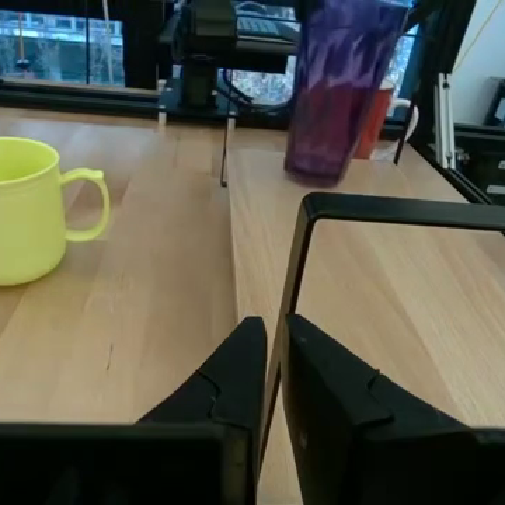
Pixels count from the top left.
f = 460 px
whats the distance gripper tips -> the translucent purple tumbler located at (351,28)
(Unit: cm) Number only. -> 36.9
Is the gap between the fingertips and the pale handle located at (77,236) smaller than 70 cm? -> yes
